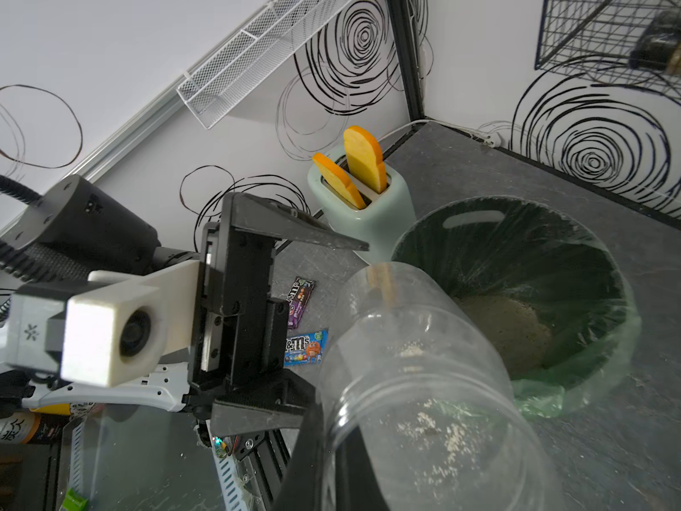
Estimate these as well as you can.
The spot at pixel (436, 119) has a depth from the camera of 0.801 m.
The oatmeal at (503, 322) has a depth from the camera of 0.436 m.
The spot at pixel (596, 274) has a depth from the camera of 0.261 m.
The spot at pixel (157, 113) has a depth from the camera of 0.492 m.
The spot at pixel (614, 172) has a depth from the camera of 0.526 m.
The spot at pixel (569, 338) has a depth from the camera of 0.280 m.
